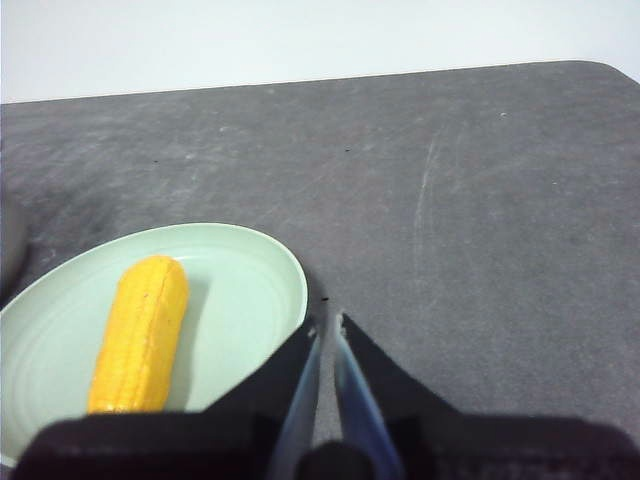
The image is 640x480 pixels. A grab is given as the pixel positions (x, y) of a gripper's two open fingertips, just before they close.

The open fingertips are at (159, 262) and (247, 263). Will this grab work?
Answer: No

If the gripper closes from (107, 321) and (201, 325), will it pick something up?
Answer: Yes

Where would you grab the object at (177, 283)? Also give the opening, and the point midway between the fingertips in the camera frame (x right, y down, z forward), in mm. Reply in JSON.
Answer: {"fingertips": [[92, 352], [205, 338]], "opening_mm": 68, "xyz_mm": [-109, 65, 275]}

